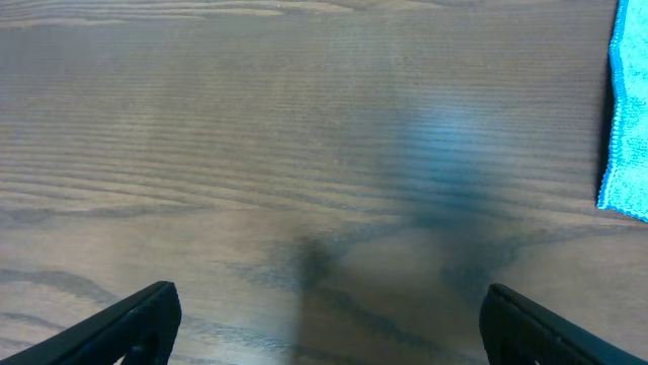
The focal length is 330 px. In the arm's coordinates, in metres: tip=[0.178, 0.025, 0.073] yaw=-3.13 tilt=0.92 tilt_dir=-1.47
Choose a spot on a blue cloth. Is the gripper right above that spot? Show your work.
Blue cloth: pixel (624, 188)
Where the gripper would land: (345, 320)
Offset right in the picture ~ 0.155 m
Offset up in the picture ~ 0.065 m
Picture right, in the arm's axes = (cos(yaw), sin(yaw)) = (cos(-3.13), sin(-3.13)) = (-1.000, -0.012)
Picture up, in the arm's axes = (-sin(yaw), cos(yaw)) = (0.012, -1.000)
Move = offset right * picture right + offset up * picture up = 0.155 * (-1.000, -0.012) + 0.065 * (0.012, -1.000) = (-0.154, -0.067) m
Goal = tip + move = (0.178, 0.025) + (-0.154, -0.067) = (0.024, -0.042) m
Length of the move = sqrt((-0.154)**2 + (-0.067)**2) = 0.168 m
Lined up (within 0.02 m)? 0.168 >= 0.02, so no
